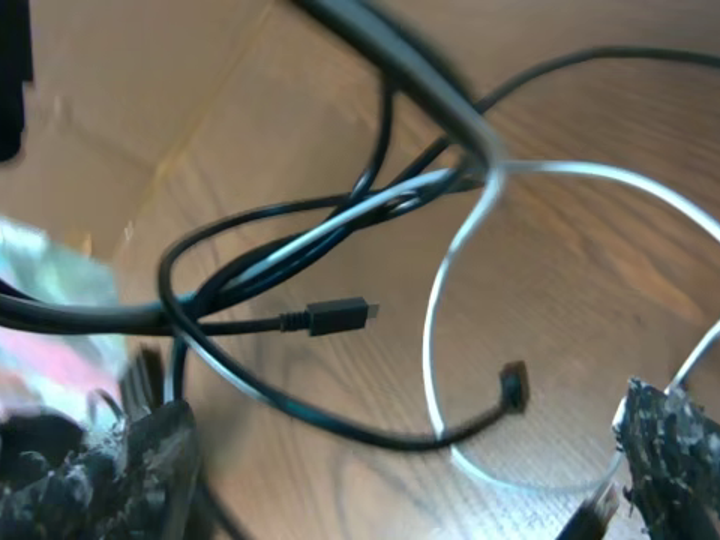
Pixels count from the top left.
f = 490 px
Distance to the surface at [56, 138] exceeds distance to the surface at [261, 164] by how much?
181mm.

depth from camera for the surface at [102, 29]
773mm.

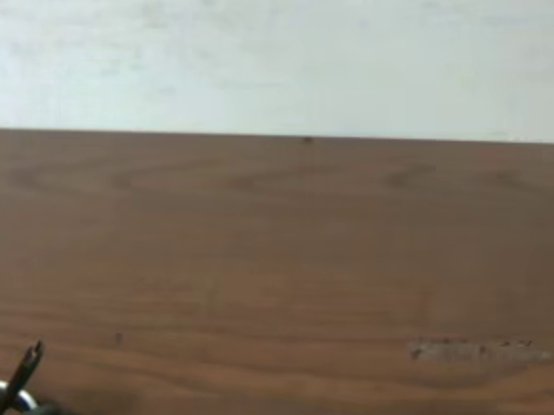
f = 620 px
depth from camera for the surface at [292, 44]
584mm.

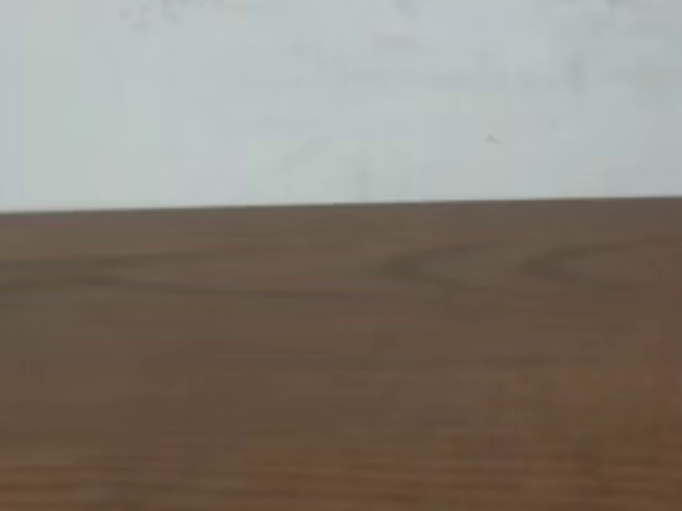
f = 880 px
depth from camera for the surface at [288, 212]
621mm.

